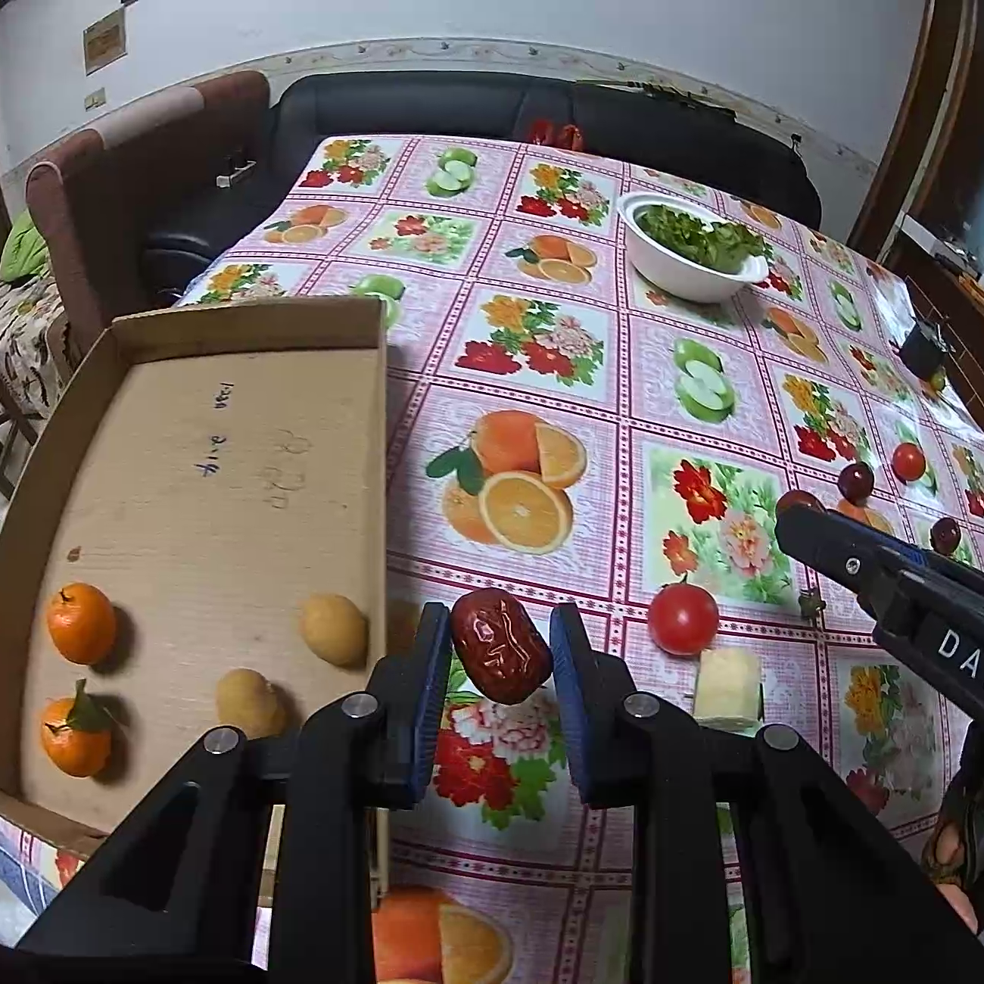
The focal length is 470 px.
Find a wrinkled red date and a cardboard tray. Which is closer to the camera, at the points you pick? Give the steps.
Wrinkled red date: at (500, 646), depth ≈ 11.1 cm
Cardboard tray: at (219, 485), depth ≈ 20.8 cm
Depths: 11.1 < 20.8
Closer: wrinkled red date
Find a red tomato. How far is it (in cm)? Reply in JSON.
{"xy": [682, 618], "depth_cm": 17.8}
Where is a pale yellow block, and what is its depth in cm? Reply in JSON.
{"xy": [727, 683], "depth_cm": 16.0}
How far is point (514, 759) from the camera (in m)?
0.163
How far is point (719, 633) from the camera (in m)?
0.202
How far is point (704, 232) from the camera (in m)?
0.346
